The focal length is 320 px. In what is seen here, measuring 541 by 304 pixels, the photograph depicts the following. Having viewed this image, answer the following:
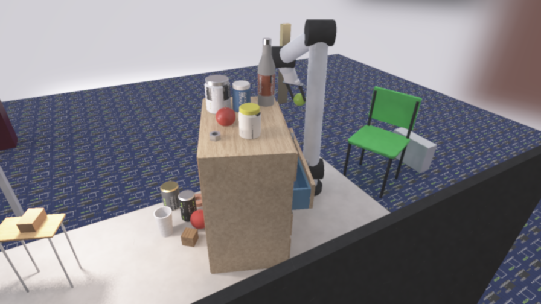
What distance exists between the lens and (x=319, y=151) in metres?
1.414

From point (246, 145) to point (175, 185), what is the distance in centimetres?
56.7

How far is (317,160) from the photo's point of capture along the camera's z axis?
1.426 metres

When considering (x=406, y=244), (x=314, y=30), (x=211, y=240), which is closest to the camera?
(x=406, y=244)

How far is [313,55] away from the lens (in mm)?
1245

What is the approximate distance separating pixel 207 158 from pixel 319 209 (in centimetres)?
70.5

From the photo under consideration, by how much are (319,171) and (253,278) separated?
1.039 m

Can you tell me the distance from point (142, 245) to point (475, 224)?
1085mm

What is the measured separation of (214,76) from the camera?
3.533 ft

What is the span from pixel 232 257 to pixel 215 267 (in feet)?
0.242

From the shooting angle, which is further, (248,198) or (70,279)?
(70,279)

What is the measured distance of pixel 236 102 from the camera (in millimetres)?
1090

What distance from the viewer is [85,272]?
1111mm

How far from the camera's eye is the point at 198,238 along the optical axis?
1.253 meters

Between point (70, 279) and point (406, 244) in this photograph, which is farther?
point (70, 279)

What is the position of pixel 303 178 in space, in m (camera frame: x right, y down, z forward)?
(0.109, 0.089, 1.070)

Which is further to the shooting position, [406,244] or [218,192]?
[218,192]

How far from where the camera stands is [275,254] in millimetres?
1111

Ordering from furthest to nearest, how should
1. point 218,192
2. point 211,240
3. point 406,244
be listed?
point 211,240
point 218,192
point 406,244

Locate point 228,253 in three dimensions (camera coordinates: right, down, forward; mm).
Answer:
(-140, 338, 1075)

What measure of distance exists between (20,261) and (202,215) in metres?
0.649

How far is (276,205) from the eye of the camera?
3.259ft

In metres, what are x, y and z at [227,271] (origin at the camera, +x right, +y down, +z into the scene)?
(-0.151, 0.419, 1.124)
